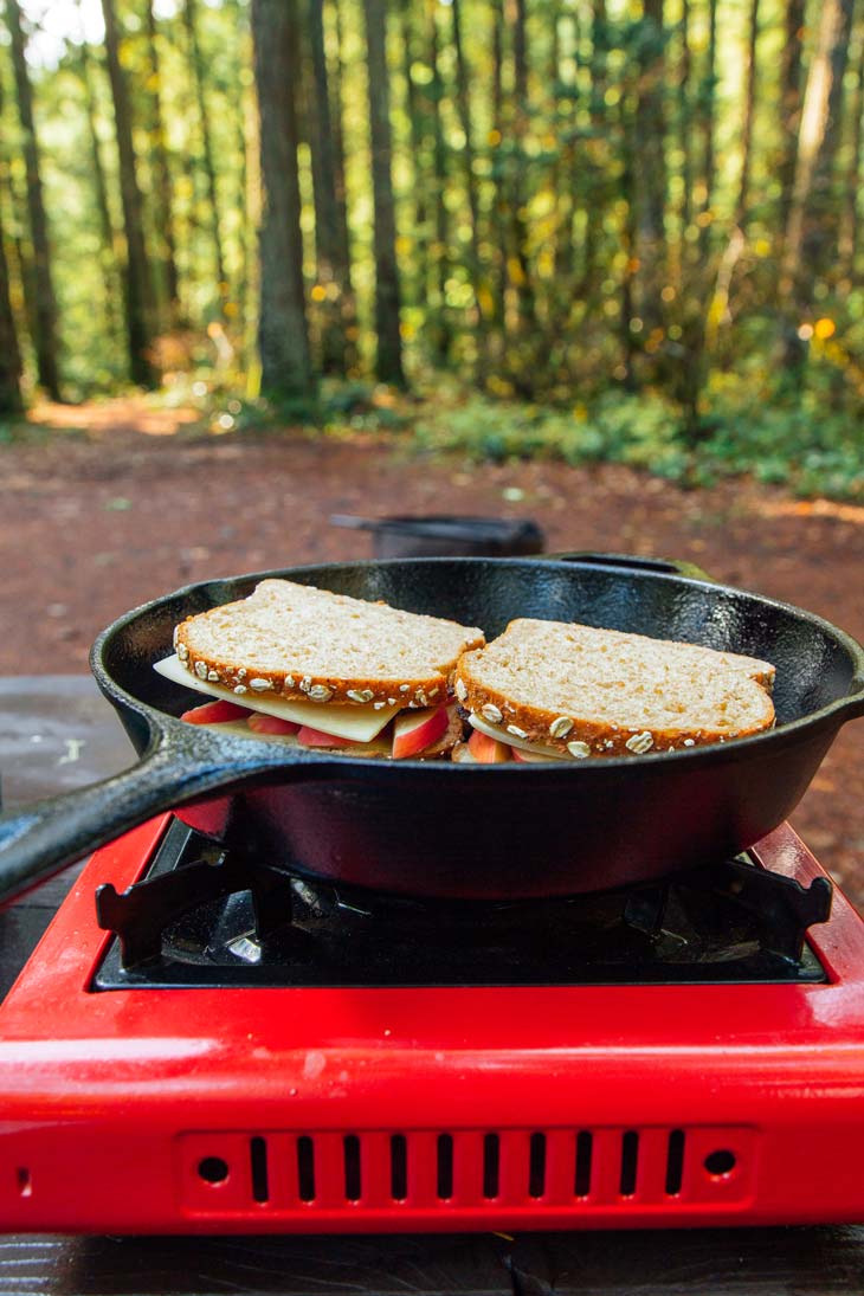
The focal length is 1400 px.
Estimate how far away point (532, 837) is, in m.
0.43
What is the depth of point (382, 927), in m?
0.48
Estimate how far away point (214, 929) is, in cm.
47.8
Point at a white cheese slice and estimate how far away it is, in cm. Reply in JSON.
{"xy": [290, 710], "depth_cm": 50.9}
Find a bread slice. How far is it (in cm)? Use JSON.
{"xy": [611, 690], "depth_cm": 51.1}
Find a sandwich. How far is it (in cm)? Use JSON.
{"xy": [324, 670], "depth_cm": 50.5}
